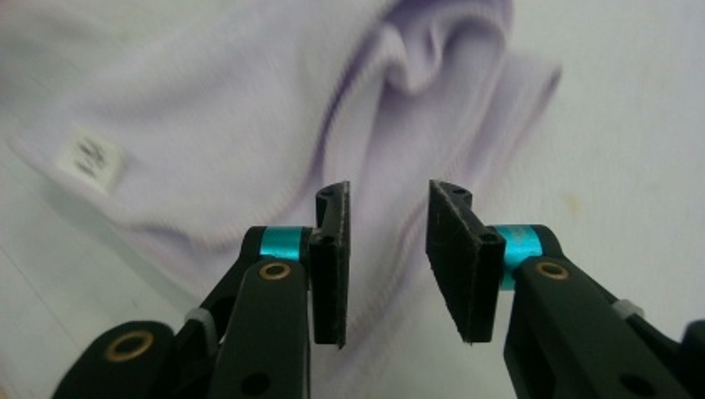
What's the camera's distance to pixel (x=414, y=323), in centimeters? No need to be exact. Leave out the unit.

13

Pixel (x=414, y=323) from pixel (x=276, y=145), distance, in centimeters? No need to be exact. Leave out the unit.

10

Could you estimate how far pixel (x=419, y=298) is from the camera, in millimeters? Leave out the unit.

138

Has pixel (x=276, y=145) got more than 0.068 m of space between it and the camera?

Yep.

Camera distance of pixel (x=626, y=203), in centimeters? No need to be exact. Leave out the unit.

15

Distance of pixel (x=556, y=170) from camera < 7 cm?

Nope.

